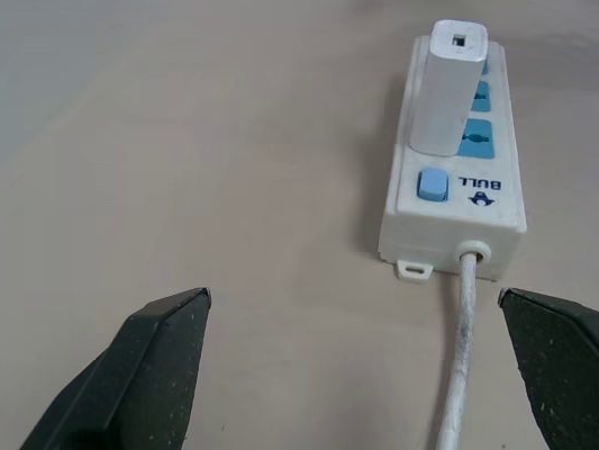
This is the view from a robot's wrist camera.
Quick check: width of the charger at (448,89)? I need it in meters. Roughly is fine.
0.02 m

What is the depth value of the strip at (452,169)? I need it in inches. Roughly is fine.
7 in

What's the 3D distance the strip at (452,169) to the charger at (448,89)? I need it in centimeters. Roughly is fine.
3 cm

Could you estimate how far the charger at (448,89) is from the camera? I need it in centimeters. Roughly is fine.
16 cm

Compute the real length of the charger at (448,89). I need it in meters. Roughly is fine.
0.05 m

